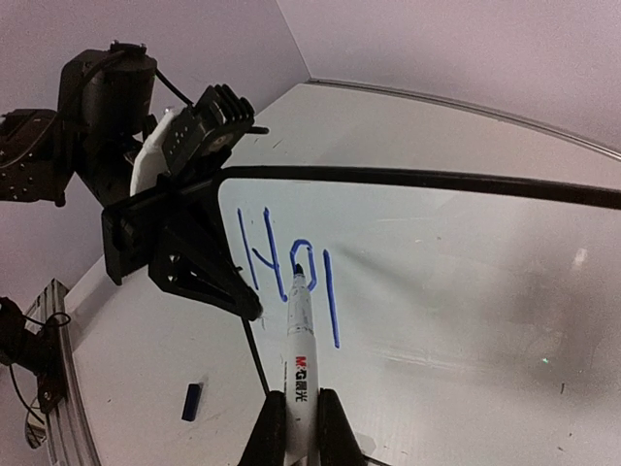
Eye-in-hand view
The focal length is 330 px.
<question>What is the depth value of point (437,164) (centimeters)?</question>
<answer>Roughly 40.4 centimeters</answer>
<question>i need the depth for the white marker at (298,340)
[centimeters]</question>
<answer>Roughly 10.1 centimeters</answer>
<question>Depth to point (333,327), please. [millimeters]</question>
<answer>Roughly 169 millimeters</answer>
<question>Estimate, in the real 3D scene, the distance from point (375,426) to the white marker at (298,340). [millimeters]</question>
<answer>Roughly 131 millimeters</answer>
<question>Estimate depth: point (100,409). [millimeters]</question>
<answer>Roughly 355 millimeters</answer>
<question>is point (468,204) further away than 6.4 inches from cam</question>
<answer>No</answer>
